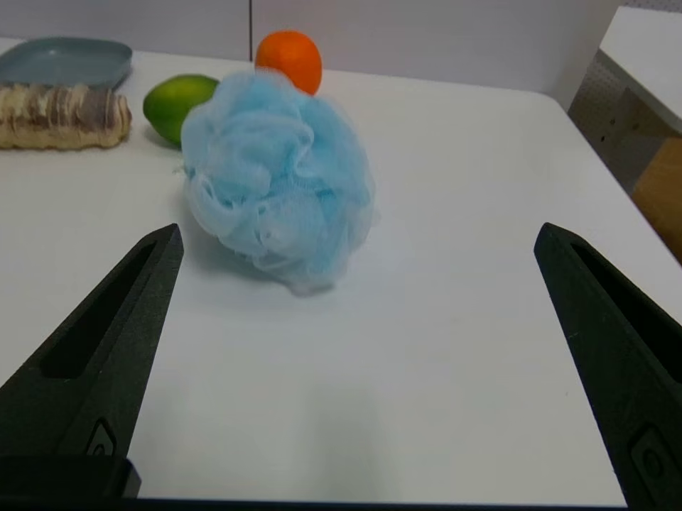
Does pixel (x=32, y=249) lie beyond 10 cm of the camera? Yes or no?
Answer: Yes.
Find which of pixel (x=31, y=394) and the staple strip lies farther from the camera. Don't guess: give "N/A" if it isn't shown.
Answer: N/A
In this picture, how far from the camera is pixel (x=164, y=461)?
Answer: 22.6 cm.
